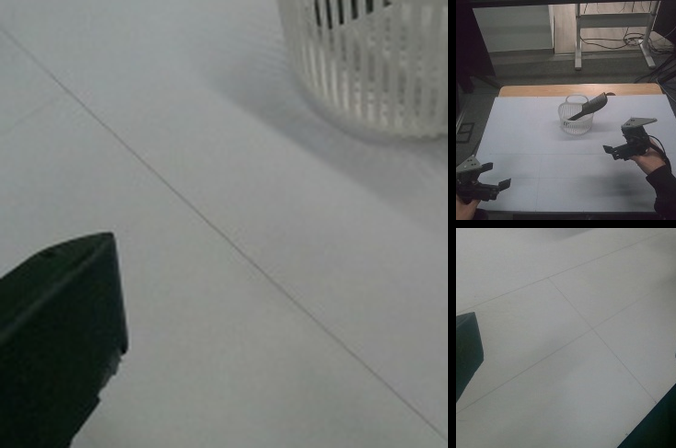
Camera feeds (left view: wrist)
From this vantage point, how far off is the spot at pixel column 66, row 228 in centimeters? Roughly is fine. Say it as you would aloud.
Twenty-seven centimetres.
Give the 3D distance separating the spot at pixel column 376, row 185 and the basket at column 415, row 49. Measure in centimeters. Roughly is fine. Say it as you would aloud.
Seven centimetres.
Depth estimate for the basket at column 415, row 49, please. Measure in centimeters. Roughly is fine. Say it as you would aloud.
Twenty centimetres.
whats closer to the camera the spot at pixel column 136, row 56 or the spot at pixel column 250, row 418
The spot at pixel column 250, row 418.
From this vantage point, how far off is the spot at pixel column 27, row 224 in centimeters? Roughly is fine. Say it as you would aloud.
Twenty-eight centimetres.
Which sits closer to the camera, the spot at pixel column 376, row 185 or the spot at pixel column 427, row 76, in this frame?
The spot at pixel column 427, row 76.
In this photo, does the spot at pixel column 265, row 250 lie less than 40 centimetres from the point the shot was taken from? Answer yes or no.
Yes.
